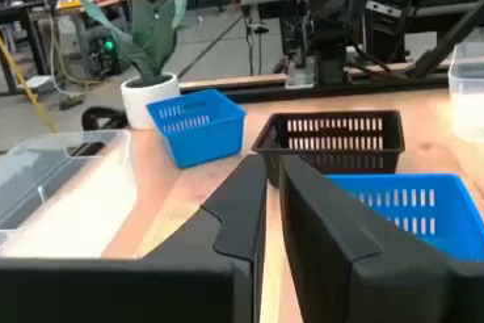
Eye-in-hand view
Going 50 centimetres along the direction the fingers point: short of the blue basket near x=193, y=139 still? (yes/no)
no
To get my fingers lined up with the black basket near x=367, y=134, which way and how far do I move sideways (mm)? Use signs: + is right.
+154
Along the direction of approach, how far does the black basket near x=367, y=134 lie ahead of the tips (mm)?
372
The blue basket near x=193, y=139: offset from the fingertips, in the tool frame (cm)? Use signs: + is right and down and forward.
[-5.8, +17.1, +39.4]
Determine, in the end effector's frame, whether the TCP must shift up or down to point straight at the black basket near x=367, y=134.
down
